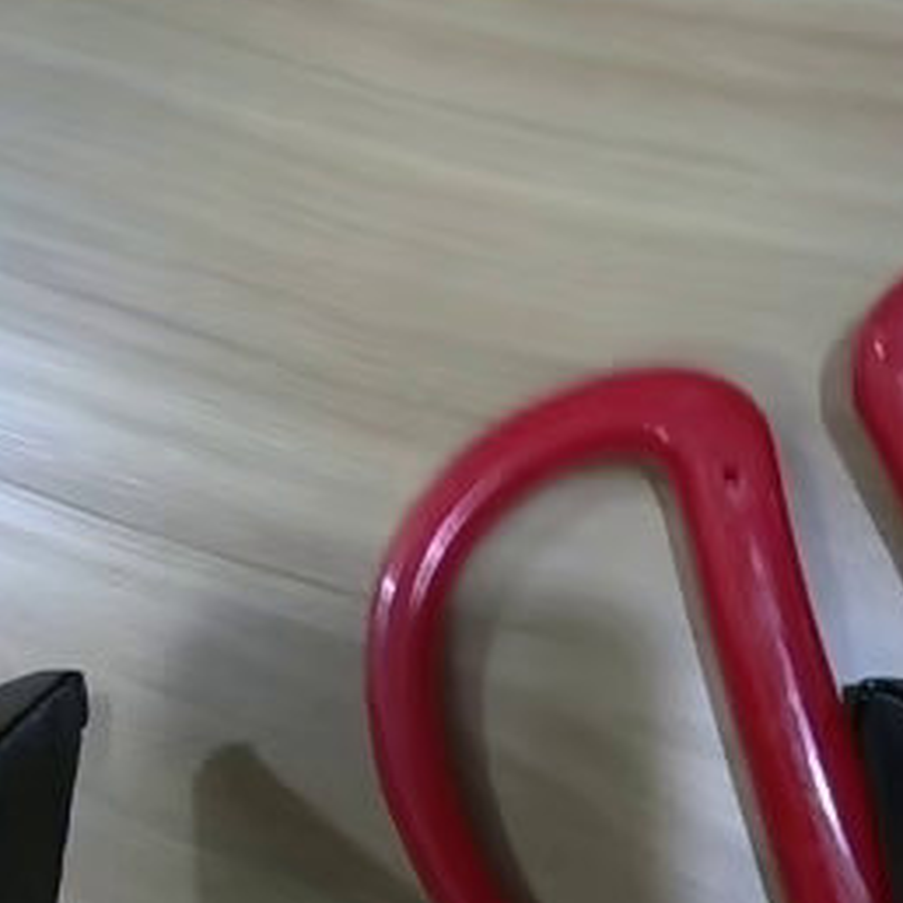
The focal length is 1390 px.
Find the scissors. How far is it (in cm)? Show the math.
Position in the image: (680, 421)
Endpoints: (427, 889), (860, 773)
Apparent size = sqrt((860 - 427)^2 + (889 - 773)^2) = 448 px
True size ≈ 4.1 cm
Depth = focal length * true size / apparent size = 1390 * 4.1 / 448 = 12.7 cm
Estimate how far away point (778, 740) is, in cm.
12.6
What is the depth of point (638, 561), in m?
0.136
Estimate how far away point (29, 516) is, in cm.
14.8
